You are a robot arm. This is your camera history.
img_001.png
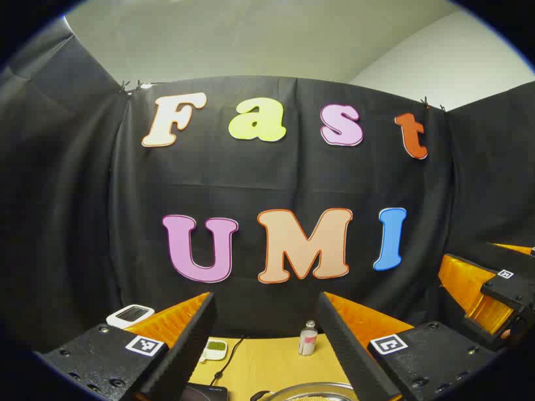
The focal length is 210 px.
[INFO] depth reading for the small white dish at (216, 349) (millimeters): 576
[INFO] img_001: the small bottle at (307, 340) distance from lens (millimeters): 565
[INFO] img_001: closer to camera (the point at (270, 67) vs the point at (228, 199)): point at (228, 199)
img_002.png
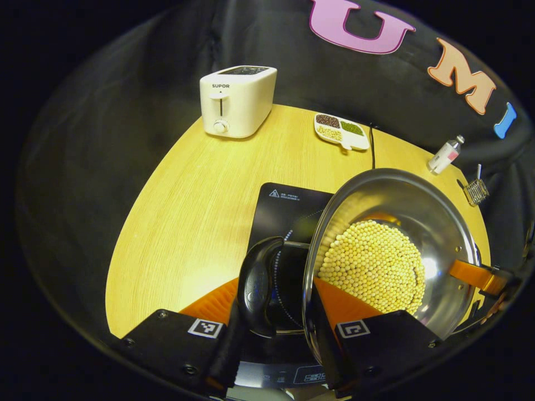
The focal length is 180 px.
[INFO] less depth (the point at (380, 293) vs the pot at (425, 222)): point at (380, 293)
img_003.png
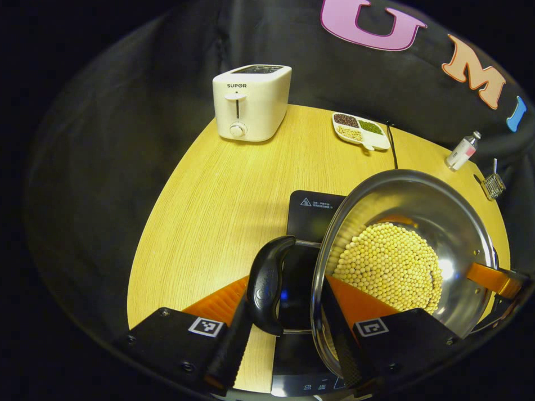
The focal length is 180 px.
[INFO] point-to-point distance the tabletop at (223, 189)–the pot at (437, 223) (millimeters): 337
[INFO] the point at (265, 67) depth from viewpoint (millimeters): 328
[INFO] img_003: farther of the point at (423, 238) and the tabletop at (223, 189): tabletop at (223, 189)
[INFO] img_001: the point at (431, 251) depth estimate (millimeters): 633
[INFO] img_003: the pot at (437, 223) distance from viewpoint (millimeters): 168
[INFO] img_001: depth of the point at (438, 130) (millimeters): 670
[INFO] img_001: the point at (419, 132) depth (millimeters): 714
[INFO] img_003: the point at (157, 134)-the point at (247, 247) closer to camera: point at (247, 247)
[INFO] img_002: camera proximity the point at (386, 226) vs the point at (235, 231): point at (386, 226)
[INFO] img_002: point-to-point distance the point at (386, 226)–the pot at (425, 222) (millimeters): 69
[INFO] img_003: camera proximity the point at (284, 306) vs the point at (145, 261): point at (284, 306)
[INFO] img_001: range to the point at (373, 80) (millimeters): 1632
